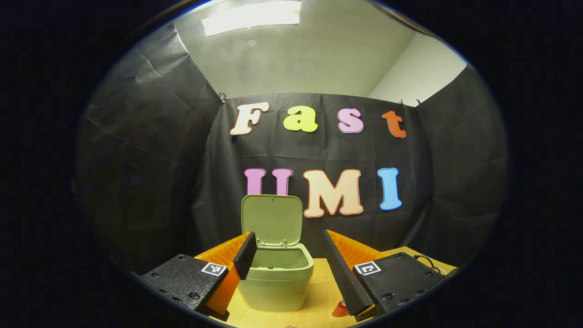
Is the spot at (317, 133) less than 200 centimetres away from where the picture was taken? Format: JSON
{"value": true}
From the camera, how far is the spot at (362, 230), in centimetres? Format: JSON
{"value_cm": 69.8}
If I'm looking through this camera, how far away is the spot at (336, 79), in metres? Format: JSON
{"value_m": 1.767}
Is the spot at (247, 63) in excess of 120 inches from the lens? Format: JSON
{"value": false}
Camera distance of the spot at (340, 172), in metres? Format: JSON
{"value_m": 0.802}
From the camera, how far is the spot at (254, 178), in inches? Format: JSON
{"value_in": 33.3}
